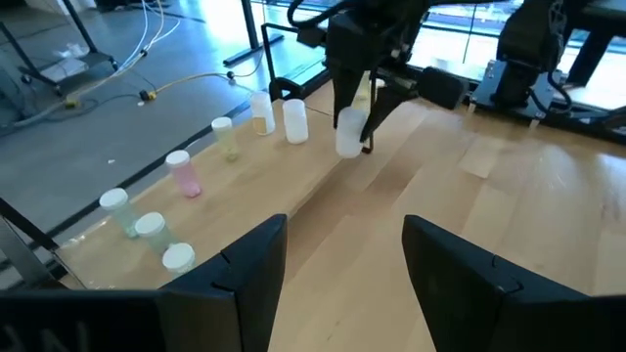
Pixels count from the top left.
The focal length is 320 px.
**left or right to line up w/ the white cap at (113, 198)?**
Left

**How far must the arm move sideways so the gripper is aligned with the pink bottle at (179, 159), in mm?**
Left: 176 millimetres

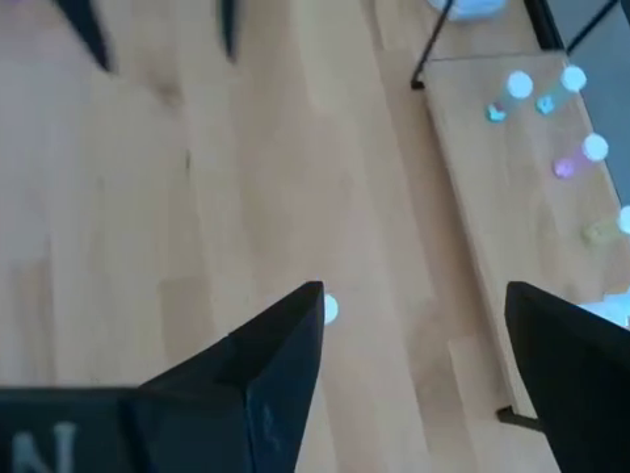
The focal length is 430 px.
**left or right to line up w/ the white-topped bottle at (571, 83)?**
Right

**How far must the arm move sideways so the gripper is aligned with the pink bottle at (592, 151), in mm?**
Right: 219 millimetres

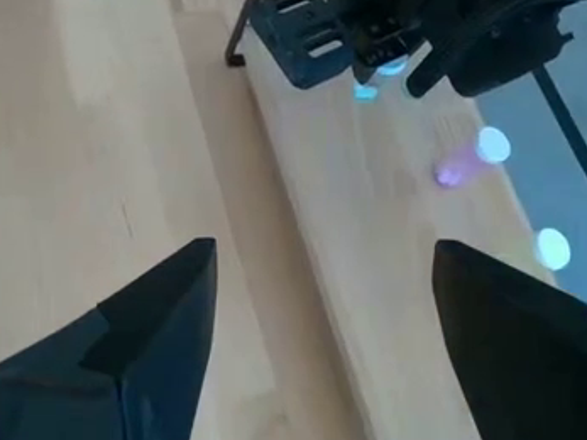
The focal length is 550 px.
**left or right to line up w/ the pink bottle at (484, 154)?**
Right

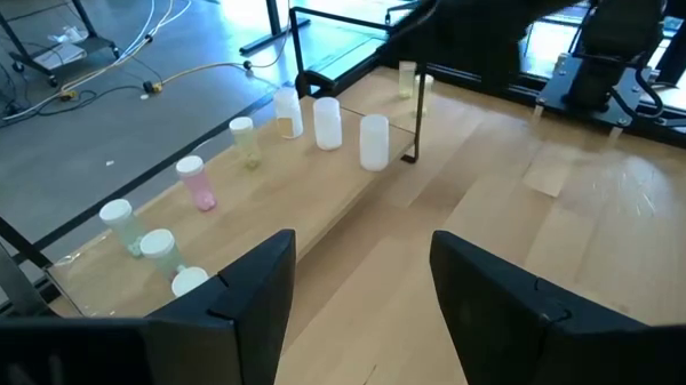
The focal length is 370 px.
**left or right to line up w/ the pink bottle at (190, 167)?**
Left

